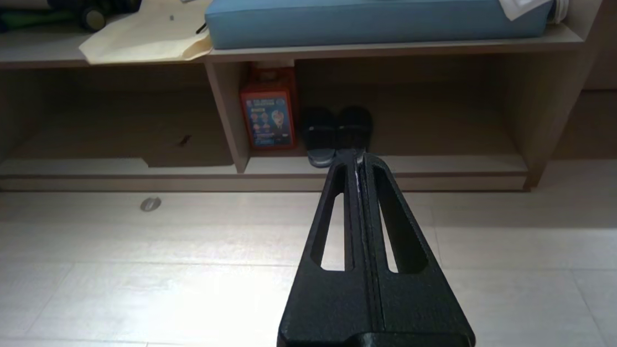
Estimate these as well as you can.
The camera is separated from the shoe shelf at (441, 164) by 99.1 cm.
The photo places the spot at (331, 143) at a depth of 105.4 cm.
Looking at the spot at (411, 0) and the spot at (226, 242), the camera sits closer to the spot at (411, 0).
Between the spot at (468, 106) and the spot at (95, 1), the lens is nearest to the spot at (95, 1).
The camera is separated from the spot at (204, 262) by 91.9 cm.
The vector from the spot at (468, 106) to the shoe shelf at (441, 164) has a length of 30.9 cm.
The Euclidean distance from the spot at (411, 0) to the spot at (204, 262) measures 76.8 cm.
